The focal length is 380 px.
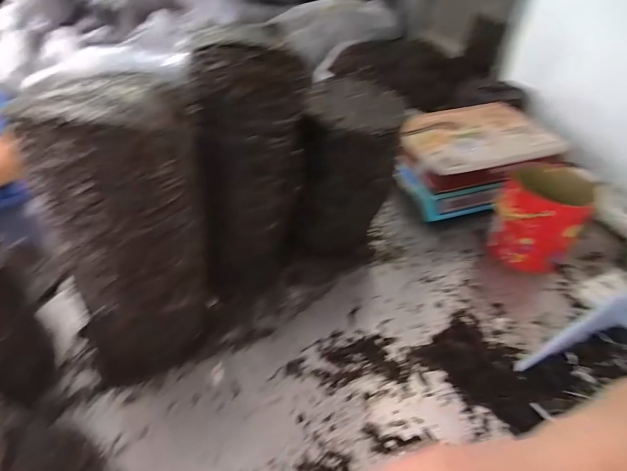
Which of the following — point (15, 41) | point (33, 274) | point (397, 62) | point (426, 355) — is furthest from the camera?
point (15, 41)

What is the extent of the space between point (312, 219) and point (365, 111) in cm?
23.2

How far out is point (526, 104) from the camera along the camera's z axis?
110.1 centimetres

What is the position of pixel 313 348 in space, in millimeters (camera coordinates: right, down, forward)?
(-1, 208, 702)

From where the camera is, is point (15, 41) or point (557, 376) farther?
point (15, 41)

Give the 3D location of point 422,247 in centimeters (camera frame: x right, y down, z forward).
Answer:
(27.8, 3.0, 97.4)

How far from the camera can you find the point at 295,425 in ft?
1.941

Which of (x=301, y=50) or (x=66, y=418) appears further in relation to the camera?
(x=301, y=50)

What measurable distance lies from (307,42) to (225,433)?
1.380 meters

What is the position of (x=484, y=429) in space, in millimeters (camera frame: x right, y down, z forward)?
(263, 297, 589)

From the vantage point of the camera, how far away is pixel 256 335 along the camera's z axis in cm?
71.4

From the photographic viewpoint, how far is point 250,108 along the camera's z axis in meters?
0.610

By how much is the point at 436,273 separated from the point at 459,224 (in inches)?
7.35

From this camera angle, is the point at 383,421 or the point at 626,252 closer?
the point at 383,421

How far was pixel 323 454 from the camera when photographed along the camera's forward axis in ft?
1.832

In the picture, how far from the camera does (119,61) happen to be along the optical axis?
139.9 centimetres

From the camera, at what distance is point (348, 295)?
80.8cm

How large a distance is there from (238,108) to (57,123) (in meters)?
0.284

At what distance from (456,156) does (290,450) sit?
755 mm

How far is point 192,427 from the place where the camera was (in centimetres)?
59.4

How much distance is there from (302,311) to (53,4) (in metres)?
2.317

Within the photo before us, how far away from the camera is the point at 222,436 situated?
23.09 inches

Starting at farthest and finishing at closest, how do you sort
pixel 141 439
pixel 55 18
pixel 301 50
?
1. pixel 55 18
2. pixel 301 50
3. pixel 141 439
